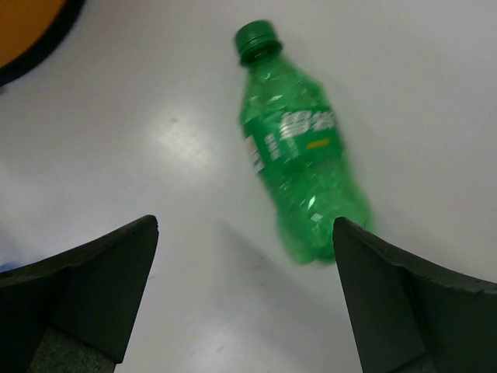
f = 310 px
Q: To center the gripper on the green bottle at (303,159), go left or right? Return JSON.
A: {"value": "right"}
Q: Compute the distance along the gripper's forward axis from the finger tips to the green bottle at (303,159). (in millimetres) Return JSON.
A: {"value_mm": 58}
